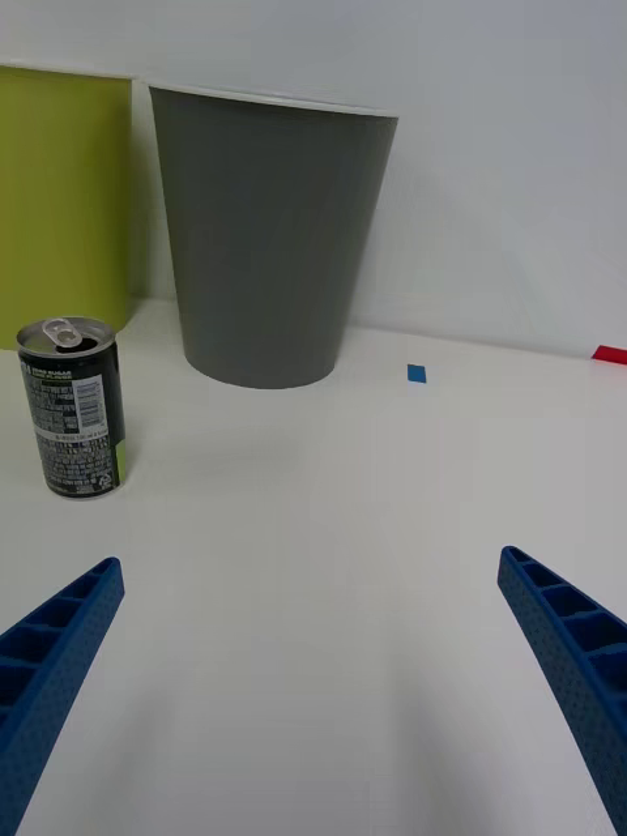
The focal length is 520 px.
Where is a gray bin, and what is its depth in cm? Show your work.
Pixel: (268, 237)
Edge pixels: (239, 385), (273, 105)
Size in the image = sqrt((273 - 239)**2 + (385 - 105)**2) = 282 px
True size ~ 22.4 cm
Distance = focal length * true size / size in the image = 520 * 22.4 / 282 = 41.3 cm
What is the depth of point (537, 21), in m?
0.454
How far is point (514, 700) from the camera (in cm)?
24.4
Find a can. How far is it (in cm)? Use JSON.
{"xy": [72, 379], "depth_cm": 27.6}
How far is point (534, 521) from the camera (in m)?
0.357
